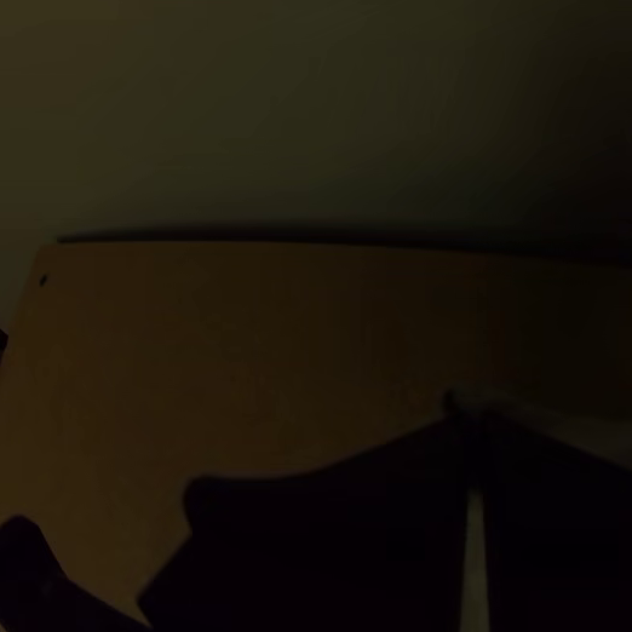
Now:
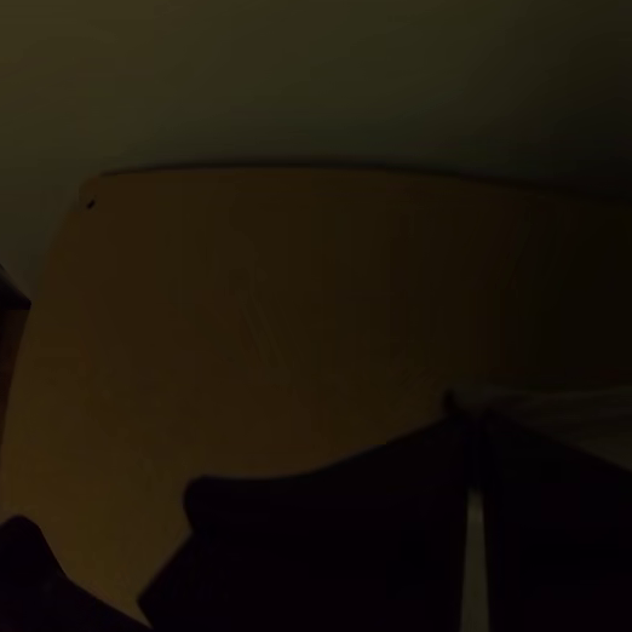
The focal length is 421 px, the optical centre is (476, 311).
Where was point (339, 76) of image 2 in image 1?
[296, 128]
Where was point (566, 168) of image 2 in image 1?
[588, 226]
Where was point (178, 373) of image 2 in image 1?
[143, 504]
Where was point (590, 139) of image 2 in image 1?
[619, 193]
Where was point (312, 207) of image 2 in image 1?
[277, 296]
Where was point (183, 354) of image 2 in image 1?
[146, 481]
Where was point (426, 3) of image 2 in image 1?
[402, 24]
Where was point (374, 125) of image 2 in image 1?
[348, 184]
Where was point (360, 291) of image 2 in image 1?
[339, 412]
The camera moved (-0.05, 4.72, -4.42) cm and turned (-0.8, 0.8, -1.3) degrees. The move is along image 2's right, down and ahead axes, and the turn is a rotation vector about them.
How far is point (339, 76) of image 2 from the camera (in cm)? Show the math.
Match in image 1: (296, 128)
Lens distortion: too large to triangulate
Depth: about 19.1 cm
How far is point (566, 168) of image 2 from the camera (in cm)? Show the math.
Match in image 1: (588, 226)
Lens distortion: too large to triangulate
Depth: about 26.7 cm
